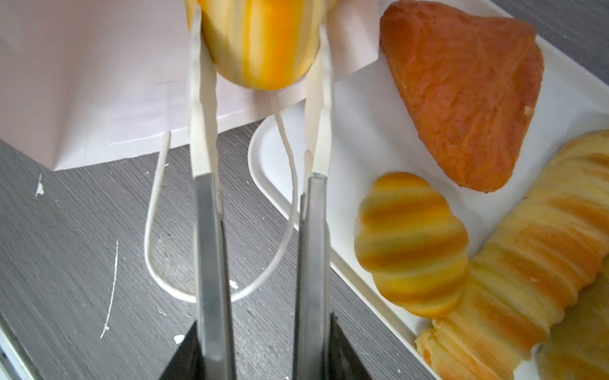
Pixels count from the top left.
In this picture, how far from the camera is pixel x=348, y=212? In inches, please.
8.9 inches.

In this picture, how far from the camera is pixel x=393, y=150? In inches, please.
9.1 inches.

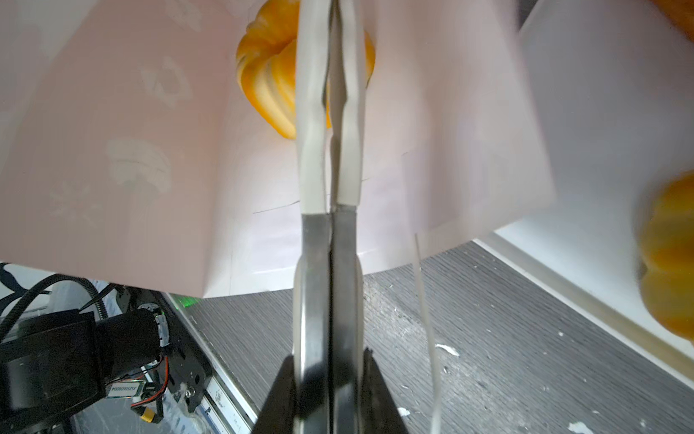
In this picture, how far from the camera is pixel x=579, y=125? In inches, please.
6.5 inches.

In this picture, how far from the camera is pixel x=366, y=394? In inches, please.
3.0 inches.

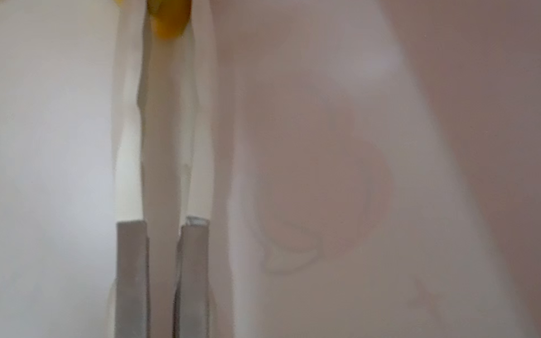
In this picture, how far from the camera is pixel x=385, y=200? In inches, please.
5.7 inches.

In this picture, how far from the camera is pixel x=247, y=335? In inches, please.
4.7 inches.

